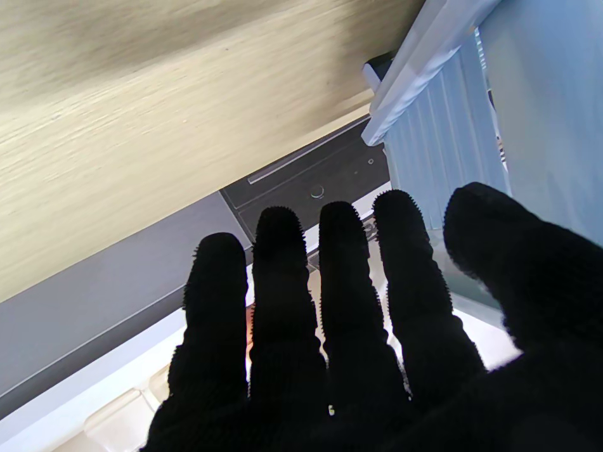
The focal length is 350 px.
> what depth is the spot at pixel (x=157, y=302) at
[cm]
52.8 cm.
> What distance is the spot at pixel (x=408, y=73) from the camera at? [cm]
20.0 cm.
> Tell me the distance from the camera to the spot at pixel (x=576, y=150). [cm]
12.0 cm.
> For this image, determine the depth of the spot at pixel (x=33, y=80). [cm]
15.7 cm.
